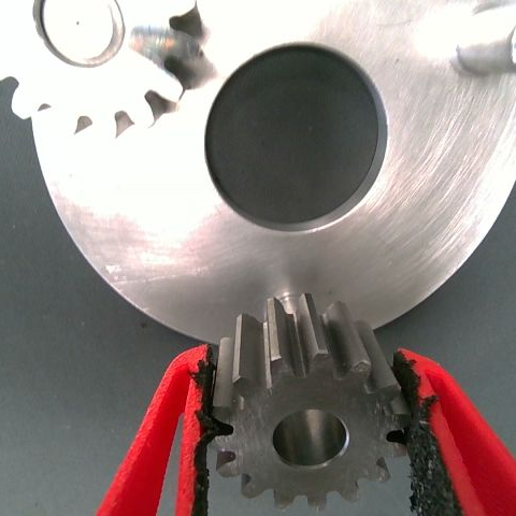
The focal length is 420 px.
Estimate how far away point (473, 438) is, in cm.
7.2
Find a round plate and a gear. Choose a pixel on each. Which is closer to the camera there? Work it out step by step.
Round plate: pixel (142, 209), depth ≈ 11.8 cm
Gear: pixel (310, 397), depth ≈ 8.3 cm
Compare the depths: 8.3 < 11.8
Closer to the camera: gear
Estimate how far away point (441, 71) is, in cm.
11.1
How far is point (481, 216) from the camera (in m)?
0.131
